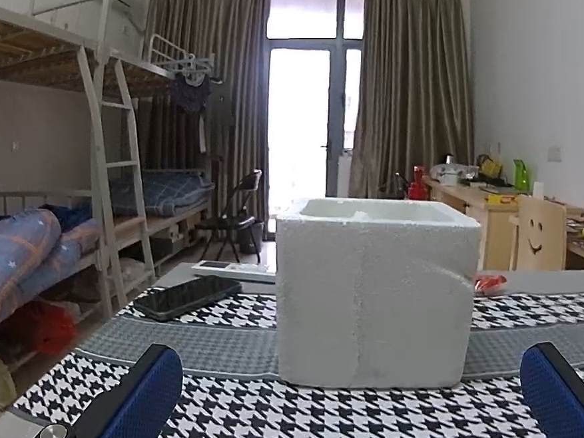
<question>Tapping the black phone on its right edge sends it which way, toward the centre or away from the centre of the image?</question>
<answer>Away from the centre.</answer>
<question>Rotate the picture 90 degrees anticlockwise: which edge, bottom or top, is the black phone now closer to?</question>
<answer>Bottom.</answer>
